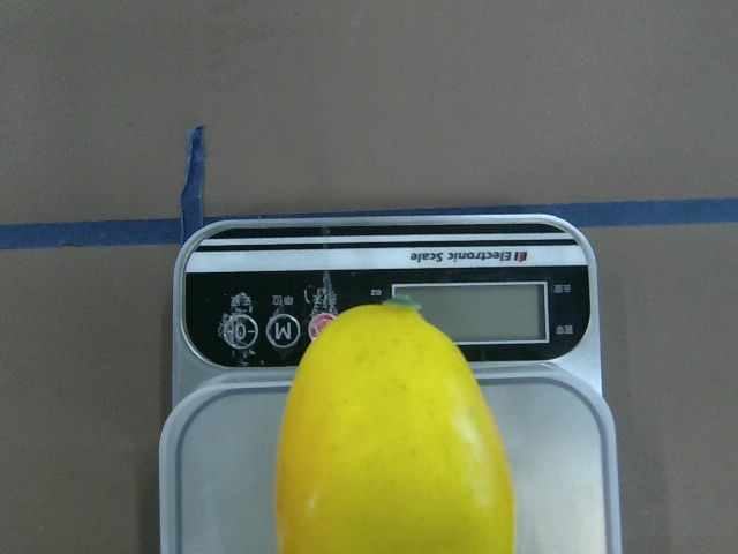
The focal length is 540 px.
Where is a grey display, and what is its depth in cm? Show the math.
Pixel: (467, 312)
Endpoints: (469, 283), (471, 344)
Apparent size = √((471 - 469)² + (344 - 283)²) = 61 px
Physical size ≈ 2.1 cm
Distance from the camera = focal length · physical size / apparent size = 540 · 2.1 / 61 = 18.6 cm
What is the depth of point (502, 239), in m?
0.185
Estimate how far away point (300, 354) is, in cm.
18.1
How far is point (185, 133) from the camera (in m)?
0.207
